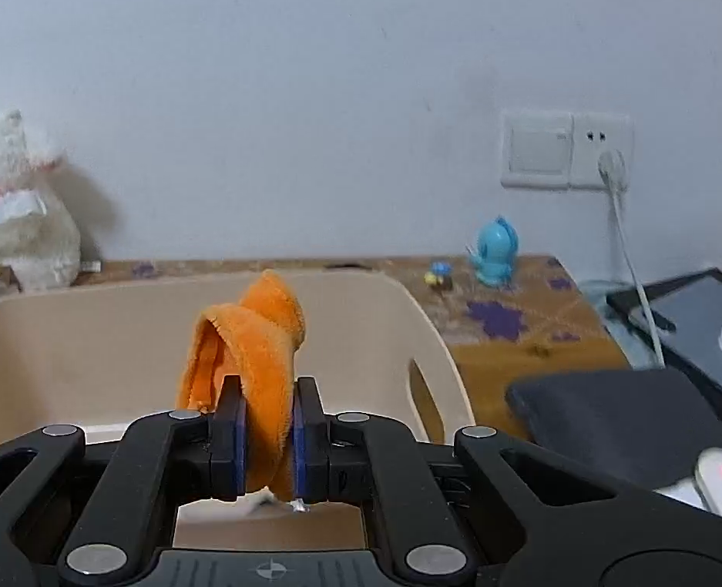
i need the depth for the soft orange plush cloth at pixel (259, 343)
A rough figure will do.
Roughly 0.13 meters
What's the distance to the spot at (560, 398) from the camera position? A rough figure will do.
Roughly 0.37 meters
need distance the spot at (215, 72) to the spot at (203, 41)
A rough figure will do.
Roughly 0.04 meters
How far is the spot at (104, 330) from where the picture was taken? A rough figure will do.
Roughly 0.37 meters
Tell me the distance from the viewpoint to the spot at (203, 41). A rough figure will do.
Roughly 0.57 meters
Estimate how far from the lens the spot at (431, 526) is. A rough figure will do.
Roughly 0.07 meters
distance camera the spot at (32, 330)
A rough figure will do.
Roughly 0.35 meters
please estimate depth for the spot at (215, 72)
A rough figure will do.
Roughly 0.59 meters
